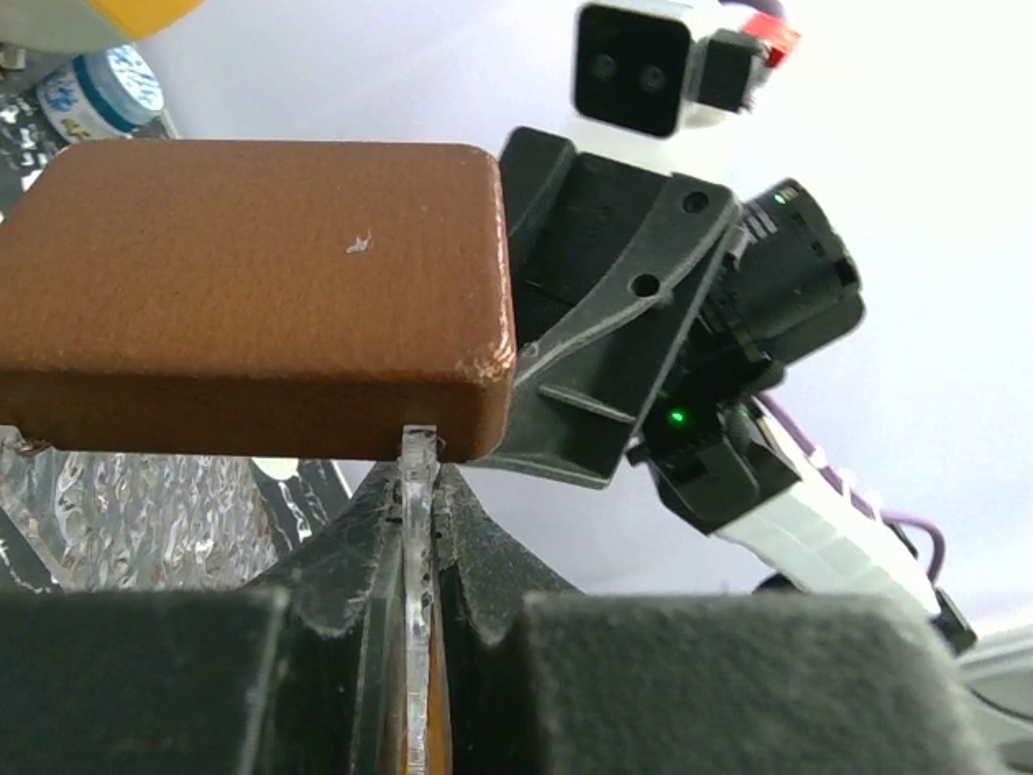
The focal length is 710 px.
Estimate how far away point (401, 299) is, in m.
0.106
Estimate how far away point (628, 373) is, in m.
0.224
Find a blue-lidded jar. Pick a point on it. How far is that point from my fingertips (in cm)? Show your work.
Where the fingertips would meet: at (419, 472), depth ≈ 14.9 cm
Blue-lidded jar: at (102, 94), depth ≈ 53.0 cm
Ahead = object depth - fingertip depth = 53.0 - 14.9 = 38.1 cm
Right of the fingertips ≈ -24.5 cm
Down from the fingertips ≈ -23.9 cm
Straight-line distance = √(ahead² + right² + down²) = √(38.1² + (-24.5)² + (-23.9)²) = 51.2 cm
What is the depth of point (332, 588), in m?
0.079
